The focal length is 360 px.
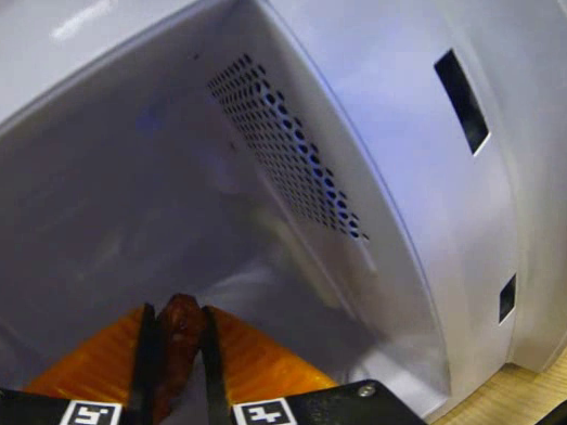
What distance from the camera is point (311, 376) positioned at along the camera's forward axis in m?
0.09

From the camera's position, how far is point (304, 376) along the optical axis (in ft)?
0.31

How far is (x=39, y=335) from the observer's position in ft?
0.84

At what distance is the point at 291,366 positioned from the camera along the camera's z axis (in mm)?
100

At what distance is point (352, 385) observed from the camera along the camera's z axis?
8.1cm

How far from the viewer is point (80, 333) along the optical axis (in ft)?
0.89

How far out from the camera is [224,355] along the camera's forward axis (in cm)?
10.5

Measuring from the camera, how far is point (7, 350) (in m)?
0.24
